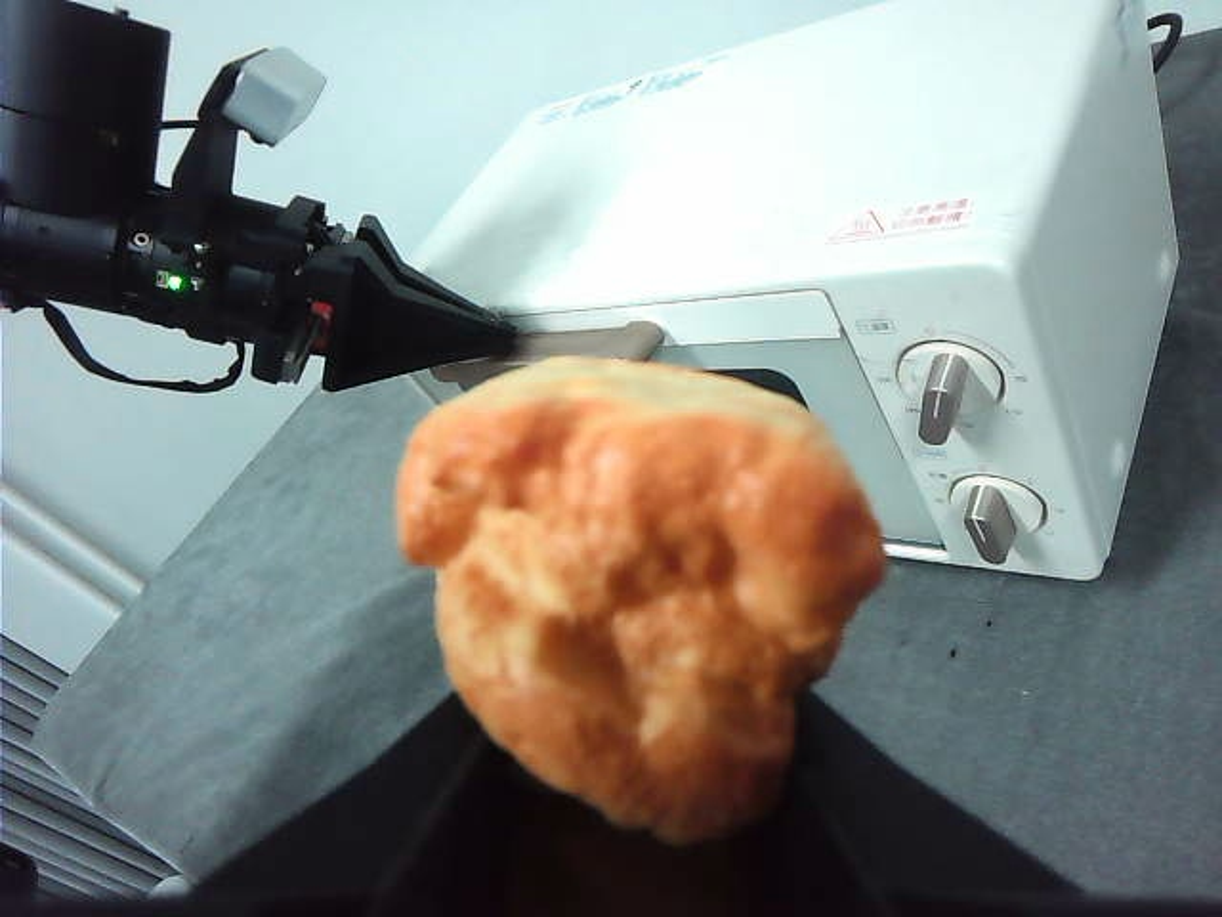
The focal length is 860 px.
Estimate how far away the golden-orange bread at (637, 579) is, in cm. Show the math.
Actual span ≈ 4.5 cm
Opposite edges: (401, 464), (825, 671)
Span in pixels = sqrt((825 - 401)^2 + (671 - 464)^2) = 472 px
Distance = focal length * actual span / span in pixels = 860 * 4.5 / 472 = 8.2 cm
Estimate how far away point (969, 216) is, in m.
0.282
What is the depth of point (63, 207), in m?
0.342
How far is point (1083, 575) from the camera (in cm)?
37.0
